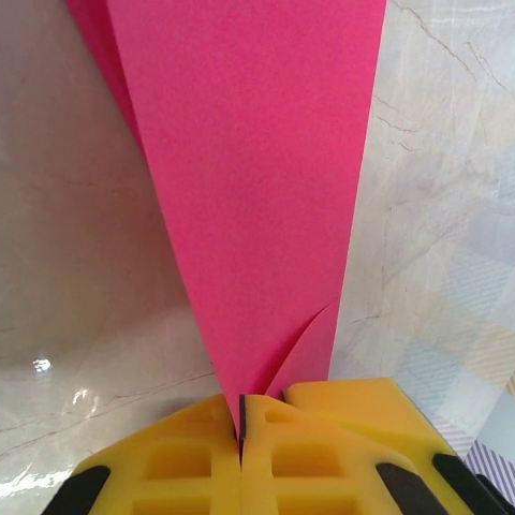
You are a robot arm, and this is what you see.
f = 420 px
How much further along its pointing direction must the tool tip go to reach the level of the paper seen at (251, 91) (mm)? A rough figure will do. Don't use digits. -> Thirty-four millimetres.
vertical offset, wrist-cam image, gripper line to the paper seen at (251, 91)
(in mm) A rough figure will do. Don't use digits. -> Sixty-five millimetres up.
